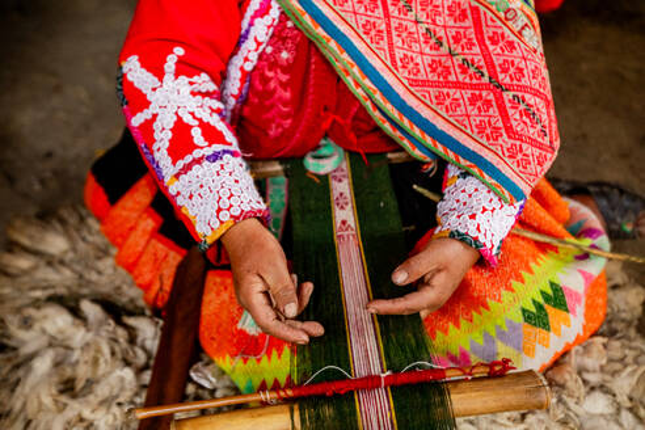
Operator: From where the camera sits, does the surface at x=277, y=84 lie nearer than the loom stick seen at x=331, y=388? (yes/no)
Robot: No
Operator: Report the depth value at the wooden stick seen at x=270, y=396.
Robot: ~76 cm
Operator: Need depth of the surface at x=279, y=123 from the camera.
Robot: ~96 cm
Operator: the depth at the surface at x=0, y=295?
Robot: ~111 cm
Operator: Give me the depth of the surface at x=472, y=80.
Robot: ~88 cm
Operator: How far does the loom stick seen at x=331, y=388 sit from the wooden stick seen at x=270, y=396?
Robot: ~8 cm
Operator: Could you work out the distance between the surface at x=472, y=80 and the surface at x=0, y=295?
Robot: ~96 cm
